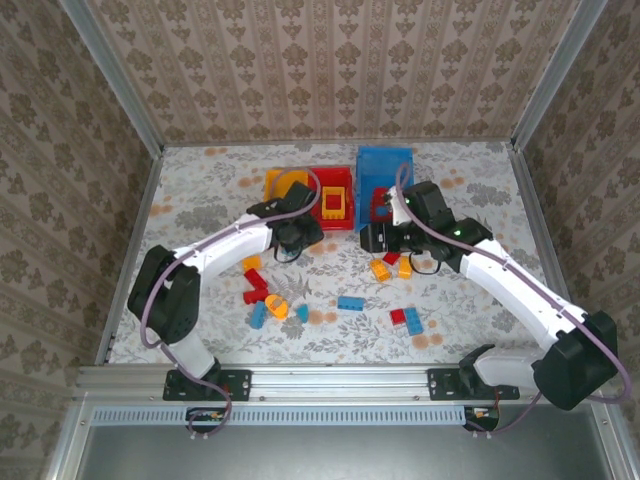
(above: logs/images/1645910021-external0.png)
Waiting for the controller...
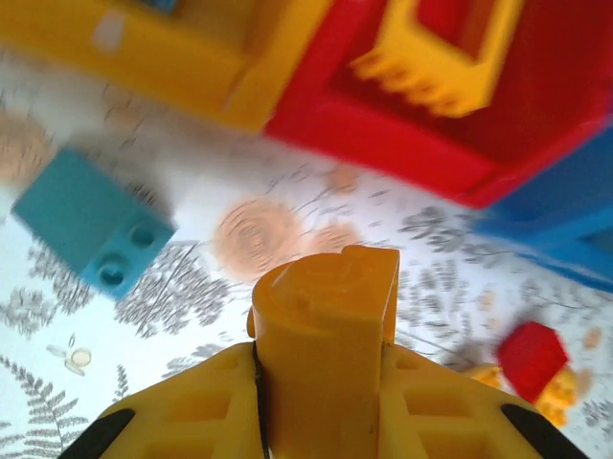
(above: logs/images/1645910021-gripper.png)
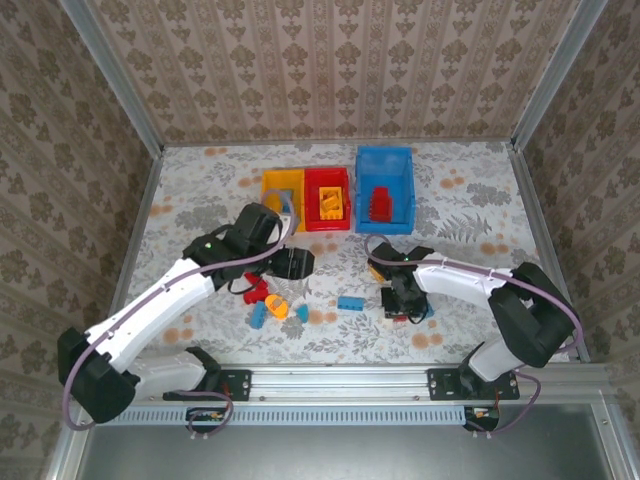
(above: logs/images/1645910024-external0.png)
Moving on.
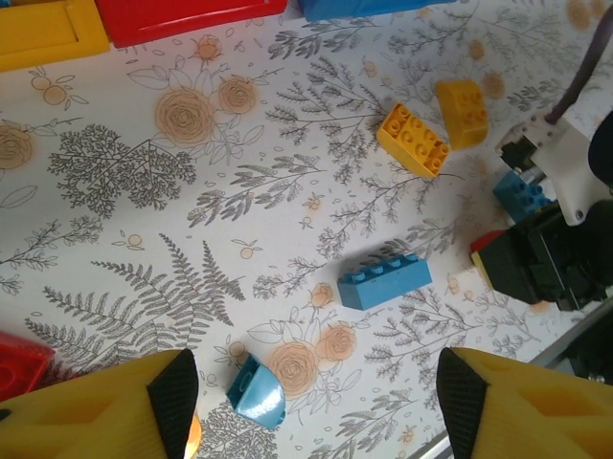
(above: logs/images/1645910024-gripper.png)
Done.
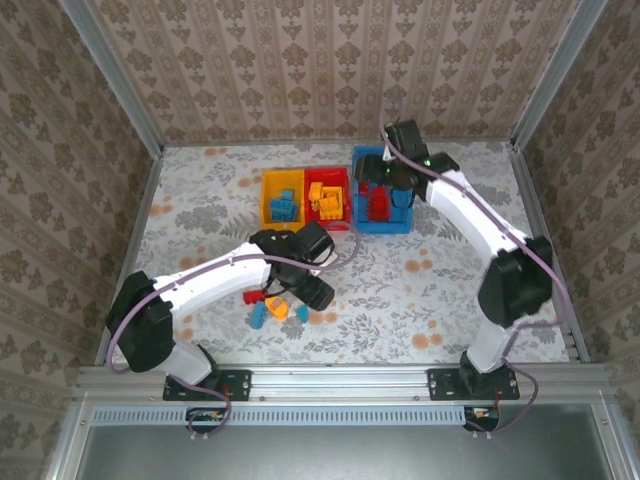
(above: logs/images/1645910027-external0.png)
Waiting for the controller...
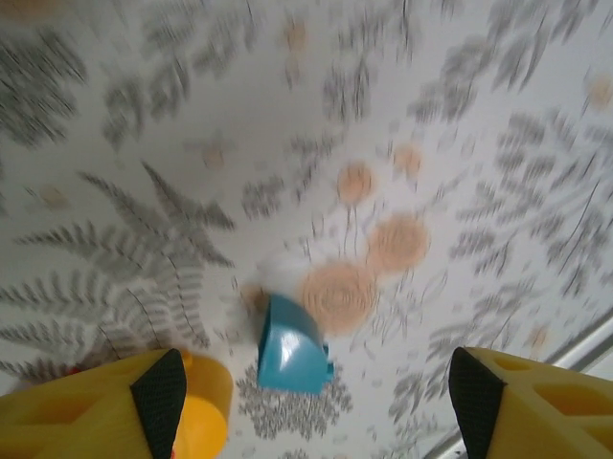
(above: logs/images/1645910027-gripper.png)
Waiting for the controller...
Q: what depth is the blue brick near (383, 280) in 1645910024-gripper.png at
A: I'd say 26.8 cm.
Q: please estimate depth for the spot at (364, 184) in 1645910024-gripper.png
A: Looks like 30.6 cm.
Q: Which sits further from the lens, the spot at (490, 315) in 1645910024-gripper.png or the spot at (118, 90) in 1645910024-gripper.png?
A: Farther: the spot at (490, 315) in 1645910024-gripper.png
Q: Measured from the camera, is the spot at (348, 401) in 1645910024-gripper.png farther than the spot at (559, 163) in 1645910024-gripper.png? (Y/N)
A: Y.
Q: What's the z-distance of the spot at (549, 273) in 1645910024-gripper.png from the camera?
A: Maybe 24.1 cm.
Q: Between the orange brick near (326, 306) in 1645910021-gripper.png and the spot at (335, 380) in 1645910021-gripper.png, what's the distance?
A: Estimated: 1.4 cm.
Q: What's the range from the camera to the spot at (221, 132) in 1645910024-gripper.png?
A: I'd say 26.7 cm.
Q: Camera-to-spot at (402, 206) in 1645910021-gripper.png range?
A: 21.0 cm, roughly.
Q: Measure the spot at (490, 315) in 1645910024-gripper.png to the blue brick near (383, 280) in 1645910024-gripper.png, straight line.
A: The distance is about 14.3 cm.
